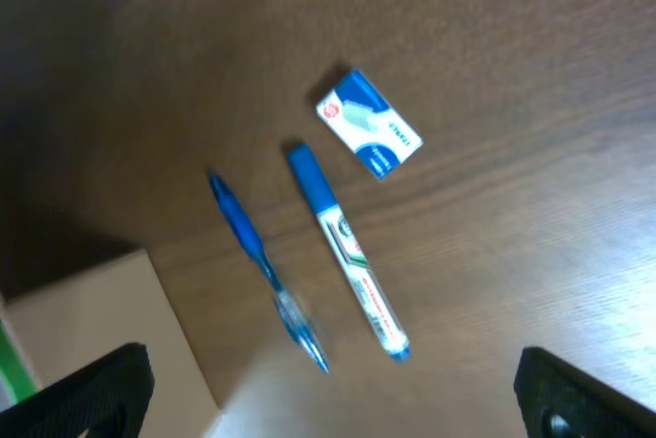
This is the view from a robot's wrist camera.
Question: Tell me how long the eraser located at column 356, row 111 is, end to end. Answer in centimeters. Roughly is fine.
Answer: Around 5cm

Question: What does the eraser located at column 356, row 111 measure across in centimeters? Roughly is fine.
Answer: Around 3cm

